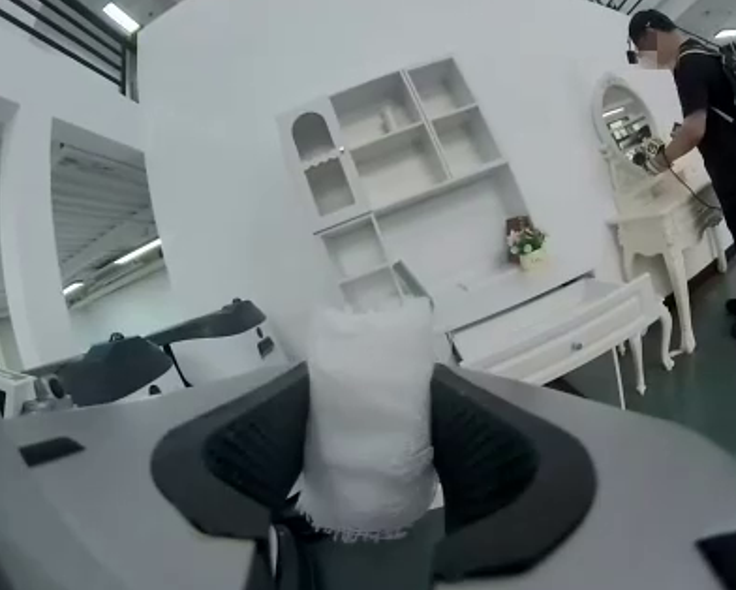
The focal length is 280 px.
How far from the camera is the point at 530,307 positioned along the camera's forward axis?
91.2 cm

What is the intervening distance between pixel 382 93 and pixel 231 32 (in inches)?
51.14

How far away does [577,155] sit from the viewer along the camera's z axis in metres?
1.298

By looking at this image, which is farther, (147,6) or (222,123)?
(147,6)

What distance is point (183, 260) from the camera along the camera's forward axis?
65.29 inches

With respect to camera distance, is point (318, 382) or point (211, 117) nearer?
point (318, 382)

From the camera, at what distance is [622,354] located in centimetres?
133.2

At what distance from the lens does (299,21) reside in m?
1.301

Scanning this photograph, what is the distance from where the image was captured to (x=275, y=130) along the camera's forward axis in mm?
1440

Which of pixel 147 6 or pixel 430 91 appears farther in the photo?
pixel 147 6

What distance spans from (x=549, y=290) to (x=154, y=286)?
4367 mm

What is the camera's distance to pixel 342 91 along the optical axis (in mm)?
1154

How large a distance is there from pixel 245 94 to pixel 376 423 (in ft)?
6.553

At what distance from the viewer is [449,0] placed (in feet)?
3.880

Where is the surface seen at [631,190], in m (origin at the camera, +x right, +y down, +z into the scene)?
(1.558, -0.529, 1.217)

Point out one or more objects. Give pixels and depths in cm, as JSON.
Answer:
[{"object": "drawer", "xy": [566, 329], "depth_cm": 65.5}]

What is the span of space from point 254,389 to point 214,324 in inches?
47.09

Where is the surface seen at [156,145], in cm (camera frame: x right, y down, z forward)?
(-152.7, -98.2, 156.1)
